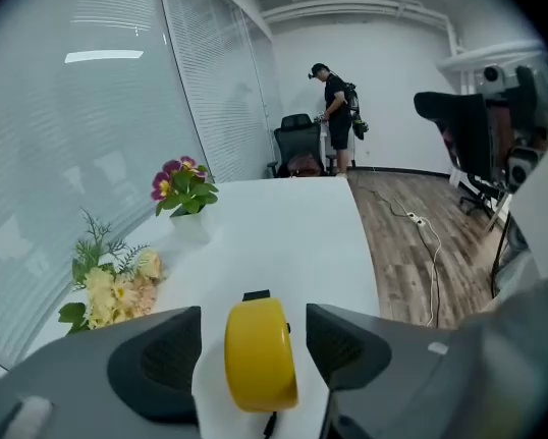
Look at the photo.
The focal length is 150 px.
Tell me the distance from the camera to point (375, 123). Measure in centimetres. Its depth is about 216 cm.
Tell me the distance from the camera to point (371, 154). Measure in centimetres. Its depth is about 245 cm.
Tell me the distance from the camera to point (178, 275). Measure in centimetres. Its depth is about 20 cm.
Tell me the distance from the camera to point (330, 115). Measure in centimetres. Its depth is about 183 cm.
Tell me the distance from the camera to point (393, 202). Measure in centimetres. Its depth is about 175 cm.
